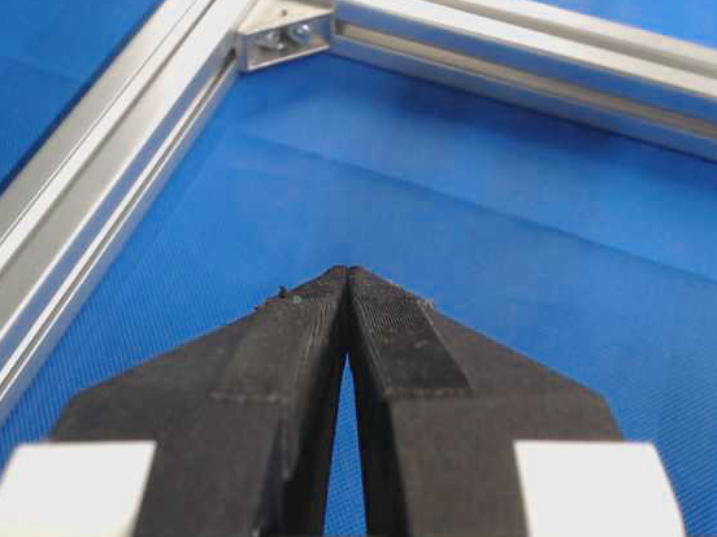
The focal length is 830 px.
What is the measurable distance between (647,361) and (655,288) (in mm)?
29

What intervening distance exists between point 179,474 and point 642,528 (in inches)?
1.44

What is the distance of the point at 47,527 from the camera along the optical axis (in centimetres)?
6.3

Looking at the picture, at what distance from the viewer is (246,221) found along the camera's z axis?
10.63 inches

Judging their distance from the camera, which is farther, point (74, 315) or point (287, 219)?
point (287, 219)

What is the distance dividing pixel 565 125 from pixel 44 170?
18.4 centimetres

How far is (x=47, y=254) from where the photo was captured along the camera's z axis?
22.9cm

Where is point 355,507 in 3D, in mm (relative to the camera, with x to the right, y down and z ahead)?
(-1, 62, 214)

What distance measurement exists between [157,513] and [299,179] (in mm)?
225

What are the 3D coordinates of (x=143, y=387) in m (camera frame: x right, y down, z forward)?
(-0.021, 0.012, 0.082)

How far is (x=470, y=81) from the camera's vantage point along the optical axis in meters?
0.308

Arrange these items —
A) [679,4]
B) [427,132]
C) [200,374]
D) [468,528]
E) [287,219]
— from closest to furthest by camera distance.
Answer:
1. [468,528]
2. [200,374]
3. [287,219]
4. [427,132]
5. [679,4]

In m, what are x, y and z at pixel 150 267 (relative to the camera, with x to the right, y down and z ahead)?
(-0.065, 0.000, 0.256)

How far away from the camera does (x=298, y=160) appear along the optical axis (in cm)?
28.9

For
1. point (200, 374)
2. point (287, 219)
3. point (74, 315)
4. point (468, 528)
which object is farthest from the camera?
point (287, 219)

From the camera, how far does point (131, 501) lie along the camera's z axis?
0.212 ft

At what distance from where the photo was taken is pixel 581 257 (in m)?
0.271

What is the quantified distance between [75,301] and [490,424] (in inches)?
7.53

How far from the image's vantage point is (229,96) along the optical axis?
305 mm

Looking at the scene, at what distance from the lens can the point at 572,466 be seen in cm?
6.9

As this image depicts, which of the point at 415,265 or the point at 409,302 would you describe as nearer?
the point at 409,302

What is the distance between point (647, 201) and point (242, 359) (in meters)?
0.230

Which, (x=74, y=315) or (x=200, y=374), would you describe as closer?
(x=200, y=374)
